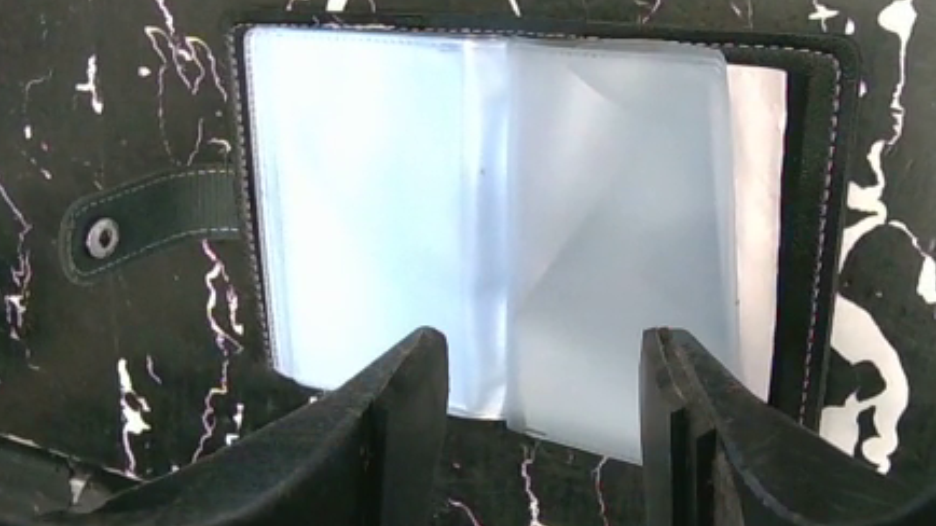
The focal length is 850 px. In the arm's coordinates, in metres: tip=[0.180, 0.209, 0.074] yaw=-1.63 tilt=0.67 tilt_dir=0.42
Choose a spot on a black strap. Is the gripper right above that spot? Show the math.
Black strap: at (115, 227)
Going straight down, the gripper lands at: (605, 278)
Offset right in the picture ≈ -0.120 m
Offset up in the picture ≈ 0.004 m
Picture right, in the arm's axes = (cos(yaw), sin(yaw)) = (cos(-1.63), sin(-1.63)) = (-0.059, -0.998)
Picture up, in the arm's axes = (-sin(yaw), cos(yaw)) = (0.998, -0.059)
Move = offset right × picture right + offset up × picture up = -0.120 × (-0.059, -0.998) + 0.004 × (0.998, -0.059) = (0.011, 0.120) m
Goal = tip + move = (0.180, 0.209) + (0.011, 0.120) = (0.191, 0.329) m
Distance to move = √(0.011² + 0.120²) = 0.121 m
Lined up (within 0.02 m)? 0.121 ≥ 0.02, so no
